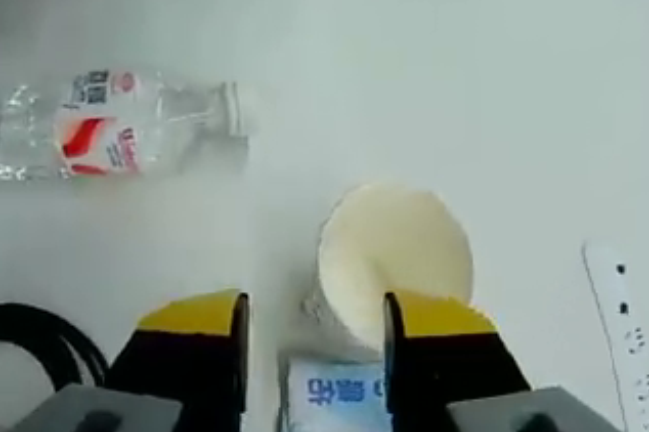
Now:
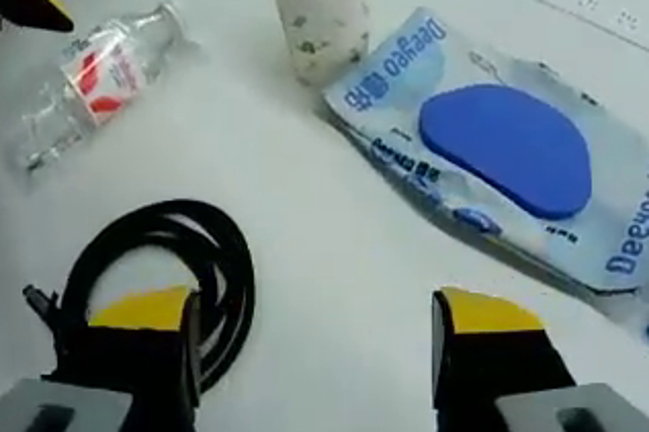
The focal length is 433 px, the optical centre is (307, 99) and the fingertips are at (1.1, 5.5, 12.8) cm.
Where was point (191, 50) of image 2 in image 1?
[236, 152]
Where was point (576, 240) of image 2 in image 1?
out of view
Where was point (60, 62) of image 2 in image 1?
[63, 98]
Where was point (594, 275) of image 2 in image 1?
out of view
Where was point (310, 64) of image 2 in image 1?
[313, 316]
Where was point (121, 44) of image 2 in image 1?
[135, 131]
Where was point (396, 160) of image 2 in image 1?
out of view
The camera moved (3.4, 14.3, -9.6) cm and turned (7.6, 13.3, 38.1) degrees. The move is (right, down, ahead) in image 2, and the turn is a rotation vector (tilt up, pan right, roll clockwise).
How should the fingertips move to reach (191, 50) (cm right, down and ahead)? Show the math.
In image 1: (236, 152)
Lens distortion: small
Without the rotation = (236, 152) rotated by (-7.6, -13.3, -38.1) degrees = (204, 282)
Shift in y = 282 - 50 = 232 px
Pixels from centre = 282 - 99 = 183 px
Depth = (focal length · move down - pixels from centre · move ahead) / shift = (433 · 14.3 - 183 · (-9.6)) / 232 = (6191.9 - (-1756.8)) / 232 = 7948.7 / 232 = 34.3 cm
Right of the camera ≈ -9.4 cm
Down from the camera ≈ -4.0 cm
From the fingertips = (right, down, depth) - fingertips = (-9.4, -4.0, 34.3) - (1.1, 5.5, 12.8) = (-10.5, -9.5, 21.5) cm
Between the fingers? no
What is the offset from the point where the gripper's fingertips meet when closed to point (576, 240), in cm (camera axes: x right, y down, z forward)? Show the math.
In image 1: out of view, so can't triangulate
Estimated depth ≈ 17.3 cm
Right of the camera ≈ 13.1 cm
Down from the camera ≈ 6.9 cm
From the fingertips = (right, down, depth) - fingertips = (13.1, 6.9, 17.3) - (1.1, 5.5, 12.8) = (12.0, 1.4, 4.5) cm
Between the fingers? no
